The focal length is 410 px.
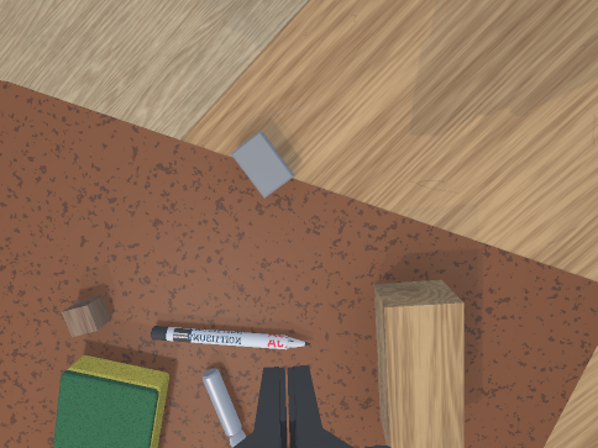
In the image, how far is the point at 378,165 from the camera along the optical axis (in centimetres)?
26.4

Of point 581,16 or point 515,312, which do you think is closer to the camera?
point 581,16

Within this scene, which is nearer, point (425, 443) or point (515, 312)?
point (425, 443)

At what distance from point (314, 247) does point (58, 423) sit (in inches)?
8.36

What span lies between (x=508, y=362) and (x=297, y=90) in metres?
0.24

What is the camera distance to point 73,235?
28.0cm

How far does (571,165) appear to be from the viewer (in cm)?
25.9

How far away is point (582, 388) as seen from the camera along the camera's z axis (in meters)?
0.29

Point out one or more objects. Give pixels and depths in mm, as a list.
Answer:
- block (262, 164): 252 mm
- pen (225, 337): 280 mm
- sponge (109, 414): 273 mm

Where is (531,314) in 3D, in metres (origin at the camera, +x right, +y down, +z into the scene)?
(0.160, 0.062, 0.278)

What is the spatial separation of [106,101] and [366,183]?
1.11m

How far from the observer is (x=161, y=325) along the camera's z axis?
0.29 m

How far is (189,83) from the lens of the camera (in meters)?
1.14

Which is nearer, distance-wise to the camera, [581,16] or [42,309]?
[581,16]

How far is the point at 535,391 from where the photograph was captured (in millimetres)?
288

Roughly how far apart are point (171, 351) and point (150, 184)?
121 millimetres

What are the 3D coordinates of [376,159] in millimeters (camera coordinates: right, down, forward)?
(50, -42, 263)

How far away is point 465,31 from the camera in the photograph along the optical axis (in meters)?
0.25
